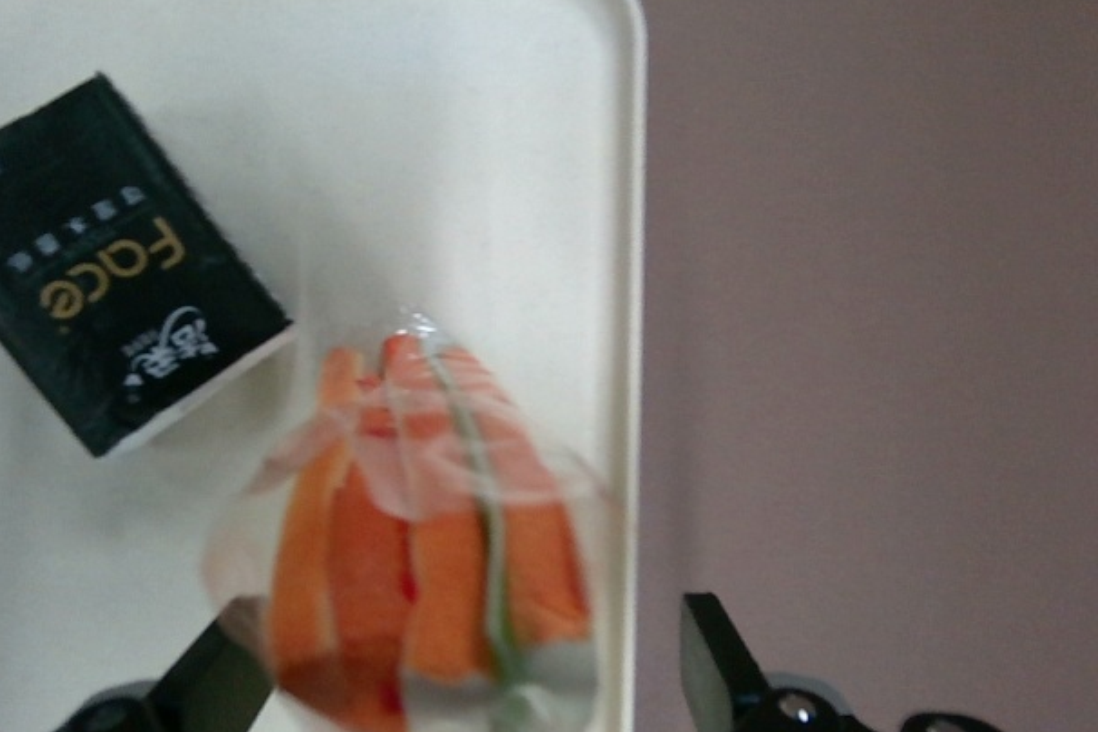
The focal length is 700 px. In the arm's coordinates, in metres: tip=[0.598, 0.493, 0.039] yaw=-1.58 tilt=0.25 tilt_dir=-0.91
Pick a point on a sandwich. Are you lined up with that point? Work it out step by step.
Sandwich: at (419, 542)
Spot straight below the gripper: (482, 601)
Offset right in the picture: about -0.015 m
Offset up in the picture: about 0.025 m
Picture right, in the arm's axes = (cos(yaw), sin(yaw)) = (cos(-1.58), sin(-1.58)) = (-0.009, -1.000)
Picture up, in the arm's axes = (-sin(yaw), cos(yaw)) = (1.000, -0.009)
Move = offset right * picture right + offset up * picture up = -0.015 * (-0.009, -1.000) + 0.025 * (1.000, -0.009) = (0.025, 0.015) m
Target = tip + move = (0.598, 0.493) + (0.025, 0.015) = (0.623, 0.508) m
Length of the move = sqrt(0.025^2 + 0.015^2) = 0.029 m
Lined up (within 0.02 m)? 0.029 >= 0.02, so no
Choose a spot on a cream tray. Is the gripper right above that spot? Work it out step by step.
Cream tray: at (392, 105)
Spot straight below the gripper: (482, 601)
Offset right in the picture: about -0.018 m
Offset up in the picture: about 0.130 m
Picture right, in the arm's axes = (cos(yaw), sin(yaw)) = (cos(-1.58), sin(-1.58)) = (-0.009, -1.000)
Picture up, in the arm's axes = (-sin(yaw), cos(yaw)) = (1.000, -0.009)
Move = offset right * picture right + offset up * picture up = -0.018 * (-0.009, -1.000) + 0.130 * (1.000, -0.009) = (0.130, 0.017) m
Target = tip + move = (0.598, 0.493) + (0.130, 0.017) = (0.728, 0.510) m
Length of the move = sqrt(0.130^2 + 0.017^2) = 0.131 m
Lined up (within 0.02 m)? 0.131 >= 0.02, so no
